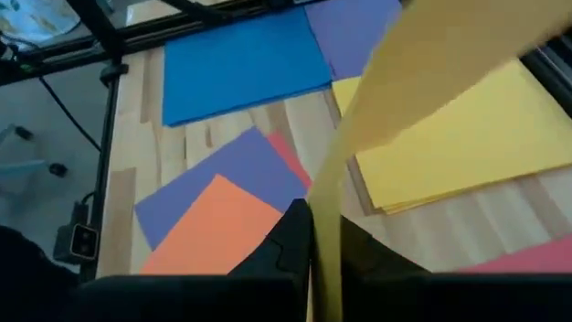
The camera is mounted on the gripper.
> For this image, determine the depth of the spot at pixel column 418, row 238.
Maybe 38.2 cm.
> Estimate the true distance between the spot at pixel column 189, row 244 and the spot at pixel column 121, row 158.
approx 21.1 cm
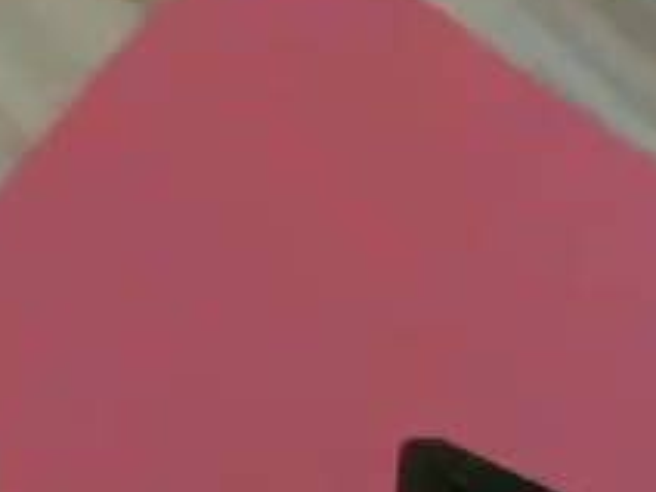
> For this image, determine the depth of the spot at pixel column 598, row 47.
Maybe 36.5 cm.
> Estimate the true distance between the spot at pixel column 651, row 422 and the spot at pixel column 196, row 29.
approx 19.3 cm
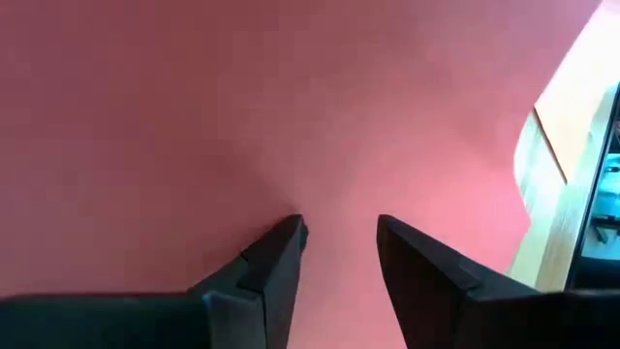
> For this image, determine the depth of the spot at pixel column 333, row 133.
Maybe 11.2 cm.
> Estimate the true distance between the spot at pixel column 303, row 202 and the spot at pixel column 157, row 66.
approx 6.0 cm
